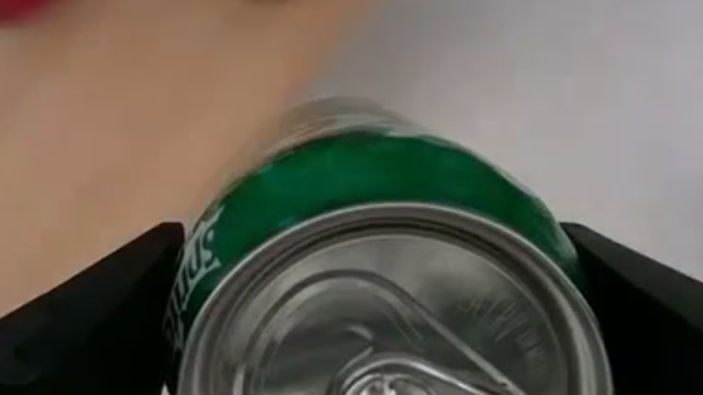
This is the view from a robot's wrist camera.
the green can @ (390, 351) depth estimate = 8 cm
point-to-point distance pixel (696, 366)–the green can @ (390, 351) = 3 cm
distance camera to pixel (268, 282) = 8 cm
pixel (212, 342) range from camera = 8 cm
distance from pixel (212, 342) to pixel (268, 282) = 1 cm
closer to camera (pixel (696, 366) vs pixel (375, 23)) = pixel (696, 366)
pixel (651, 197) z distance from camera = 38 cm
